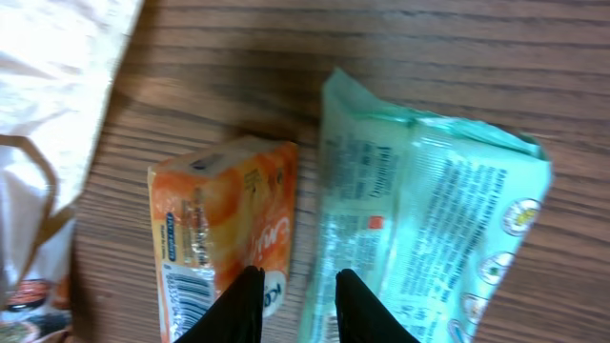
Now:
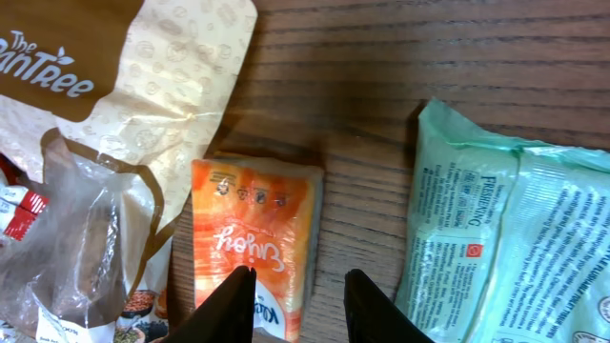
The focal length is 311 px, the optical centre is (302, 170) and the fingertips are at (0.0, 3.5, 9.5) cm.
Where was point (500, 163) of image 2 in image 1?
[395, 133]
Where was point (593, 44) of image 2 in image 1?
[484, 23]
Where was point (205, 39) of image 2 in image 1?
out of view
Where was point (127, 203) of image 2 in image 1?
[8, 182]
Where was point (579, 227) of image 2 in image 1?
[462, 195]
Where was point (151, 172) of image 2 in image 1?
[33, 145]
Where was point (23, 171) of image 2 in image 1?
out of view
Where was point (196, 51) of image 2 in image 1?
[78, 5]
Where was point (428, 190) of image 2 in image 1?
[331, 162]
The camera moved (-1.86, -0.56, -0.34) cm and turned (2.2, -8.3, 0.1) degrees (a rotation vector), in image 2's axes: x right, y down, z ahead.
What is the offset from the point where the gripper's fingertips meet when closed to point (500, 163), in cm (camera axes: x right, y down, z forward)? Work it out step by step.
Match in image 1: (395, 133)
Lens distortion: small
Without the rotation = (395, 133) rotated by (-2.2, 8.3, -0.1) degrees = (446, 143)
Disparity in x = 446 - 500 = -54 px
Pixels from centre = 446 - 302 = 144 px
Depth = (focal length * move right - pixels from centre * move ahead) / disparity = (311 * (-1.86) - 144 * (-0.34)) / (-54) = (-578.46 - (-48.96)) / (-54) = -529.5 / (-54) = 9.8 cm
Right of the camera = (x - centre x) * depth / focal length = (500 - 302) * 9.8 / 311 = 6.2 cm
Down from the camera = (y - centre y) * depth / focal length = (163 - 170) * 9.8 / 311 = -0.2 cm
From the fingertips = (right, down, depth) - fingertips = (6.2, -0.2, 9.8) - (0.0, 3.5, 9.5) = (6.2, -3.7, 0.3) cm
Between the fingers? no
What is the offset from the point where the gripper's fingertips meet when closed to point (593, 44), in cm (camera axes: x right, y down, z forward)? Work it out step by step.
Match in image 1: (484, 23)
Lens distortion: small
Without the rotation = (484, 23) rotated by (-2.2, 8.3, -0.1) degrees = (546, 23)
Disparity in x = 546 - 593 = -47 px
Pixels from centre = 546 - 302 = 244 px
Depth = (focal length * move right - pixels from centre * move ahead) / disparity = (311 * (-1.86) - 244 * (-0.34)) / (-47) = (-578.46 - (-82.96)) / (-47) = -495.5 / (-47) = 10.5 cm
Right of the camera = (x - centre x) * depth / focal length = (593 - 302) * 10.5 / 311 = 9.8 cm
Down from the camera = (y - centre y) * depth / focal length = (44 - 170) * 10.5 / 311 = -4.3 cm
From the fingertips = (right, down, depth) - fingertips = (9.8, -4.3, 10.5) - (0.0, 3.5, 9.5) = (9.8, -7.8, 1.0) cm
Between the fingers? no
